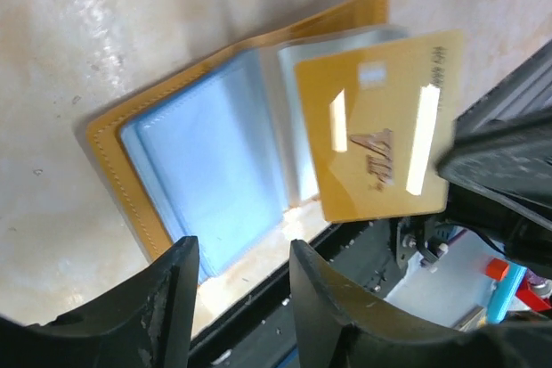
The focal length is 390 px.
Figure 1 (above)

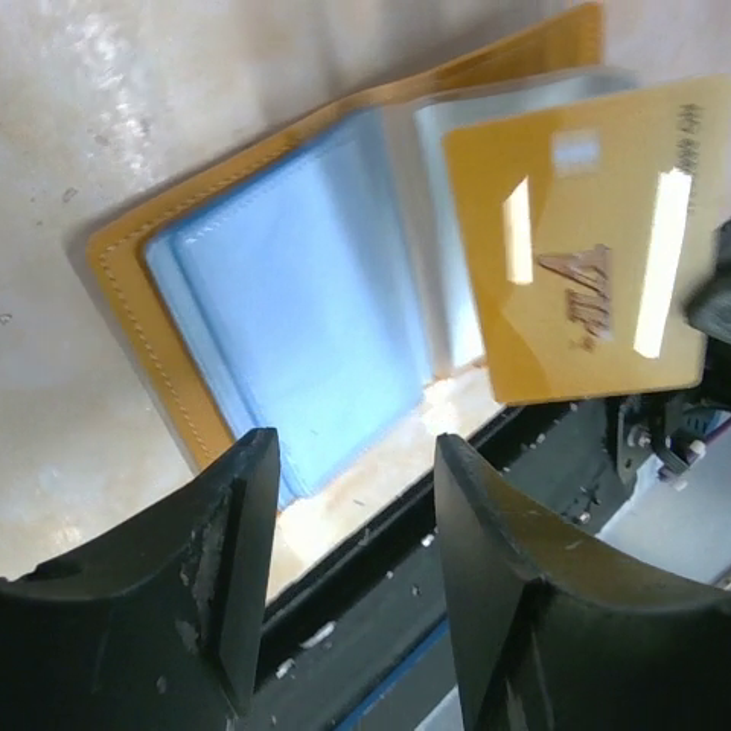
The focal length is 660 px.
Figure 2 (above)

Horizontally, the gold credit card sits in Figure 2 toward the right.
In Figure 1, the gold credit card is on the right.
